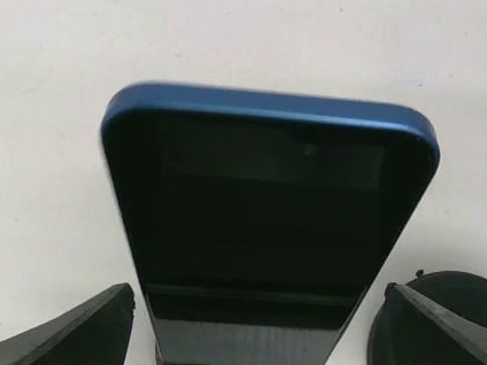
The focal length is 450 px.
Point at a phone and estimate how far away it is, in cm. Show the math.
Location: (267, 203)
Endpoints: (123, 221), (393, 244)
Size in the image = sqrt((393 - 123)^2 + (244 - 221)^2) = 271 px
Real size: about 7.0 cm
Depth = focal length * real size / size in the image = 450 * 7.0 / 271 = 11.6 cm
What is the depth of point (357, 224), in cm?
11.1
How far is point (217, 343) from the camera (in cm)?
17.9
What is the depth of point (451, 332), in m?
0.100
